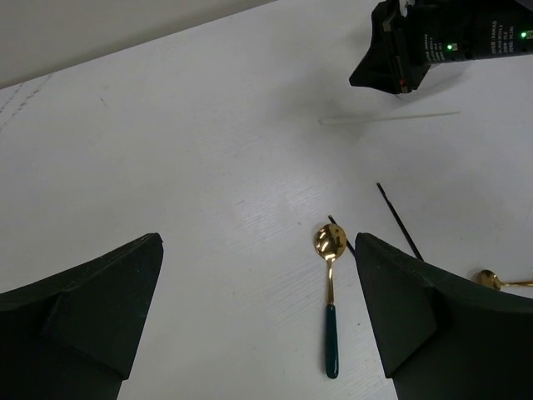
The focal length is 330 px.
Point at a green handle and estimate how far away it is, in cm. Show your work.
Position in the image: (331, 346)
Edge pixels: (331, 304), (331, 378)
Span in pixels = 378 - 304 = 74 px
True span: about 8.4 cm
Depth = focal length * true span / span in pixels = 330 * 8.4 / 74 = 37.5 cm
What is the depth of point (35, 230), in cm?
38.7
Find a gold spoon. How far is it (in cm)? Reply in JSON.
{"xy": [330, 239], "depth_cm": 42.4}
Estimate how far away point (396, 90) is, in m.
0.389
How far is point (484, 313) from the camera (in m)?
0.061
